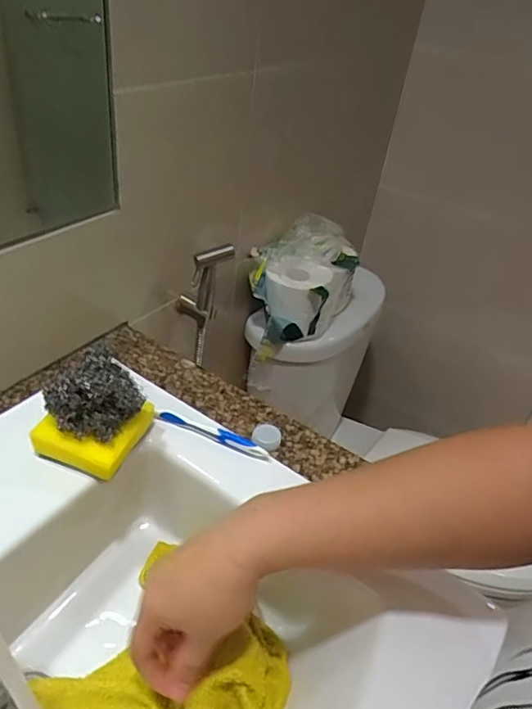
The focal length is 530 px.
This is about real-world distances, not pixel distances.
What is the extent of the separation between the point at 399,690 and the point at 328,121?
86.6 centimetres

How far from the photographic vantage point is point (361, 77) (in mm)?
746

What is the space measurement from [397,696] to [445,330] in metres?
1.496

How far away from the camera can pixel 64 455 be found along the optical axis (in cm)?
44.8

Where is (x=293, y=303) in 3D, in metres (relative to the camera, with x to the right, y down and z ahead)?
(0.048, -0.089, 0.933)

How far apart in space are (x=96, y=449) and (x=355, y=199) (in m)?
1.104

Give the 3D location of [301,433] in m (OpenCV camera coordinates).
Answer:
(0.041, 0.091, 0.617)

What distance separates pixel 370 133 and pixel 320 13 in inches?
20.61

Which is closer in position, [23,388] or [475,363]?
[23,388]

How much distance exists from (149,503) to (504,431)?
0.351m

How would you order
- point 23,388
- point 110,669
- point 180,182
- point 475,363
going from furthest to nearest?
point 475,363, point 180,182, point 23,388, point 110,669

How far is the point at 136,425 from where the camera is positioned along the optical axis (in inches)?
18.50

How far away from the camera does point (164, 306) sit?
2.715 feet

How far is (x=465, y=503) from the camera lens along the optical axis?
13.11 inches

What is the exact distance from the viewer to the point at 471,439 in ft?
1.189

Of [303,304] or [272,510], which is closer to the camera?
[272,510]

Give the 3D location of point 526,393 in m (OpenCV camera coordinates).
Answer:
(0.930, 0.139, 1.903)

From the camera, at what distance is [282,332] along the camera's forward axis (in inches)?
37.79

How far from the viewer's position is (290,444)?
1.978 ft

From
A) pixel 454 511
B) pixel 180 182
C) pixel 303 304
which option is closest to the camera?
pixel 454 511

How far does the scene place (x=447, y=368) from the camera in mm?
1821

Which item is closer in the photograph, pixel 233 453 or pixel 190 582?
pixel 190 582

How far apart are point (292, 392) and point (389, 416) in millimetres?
642
